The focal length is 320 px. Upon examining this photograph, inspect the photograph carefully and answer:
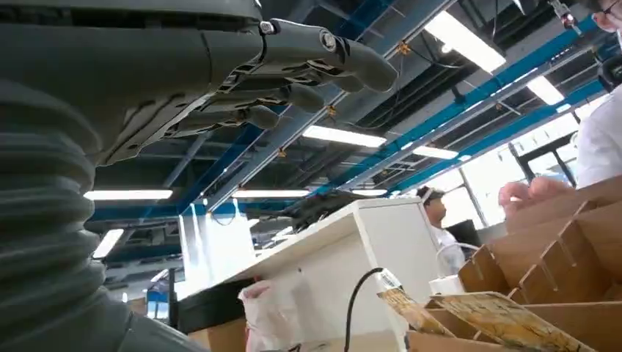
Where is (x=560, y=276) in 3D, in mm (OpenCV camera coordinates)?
(162, 63, 209)

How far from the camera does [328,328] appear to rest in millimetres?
909

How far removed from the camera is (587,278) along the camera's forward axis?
21.3cm

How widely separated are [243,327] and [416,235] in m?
0.775

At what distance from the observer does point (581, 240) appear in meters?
0.219

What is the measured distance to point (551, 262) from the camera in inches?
8.29

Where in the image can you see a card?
[507, 319]

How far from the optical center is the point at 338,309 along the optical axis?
86.9 cm

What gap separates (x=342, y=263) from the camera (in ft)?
2.757

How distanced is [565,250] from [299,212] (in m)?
0.560

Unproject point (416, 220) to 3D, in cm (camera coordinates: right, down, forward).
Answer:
(19.4, 7.7, 62.4)

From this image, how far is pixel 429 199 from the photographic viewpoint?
209.7 centimetres

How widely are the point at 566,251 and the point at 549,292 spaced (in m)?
0.032

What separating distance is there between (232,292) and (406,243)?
2.501ft

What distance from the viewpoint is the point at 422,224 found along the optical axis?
62.6 cm

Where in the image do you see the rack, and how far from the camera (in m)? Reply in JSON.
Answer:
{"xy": [558, 250], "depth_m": 0.214}
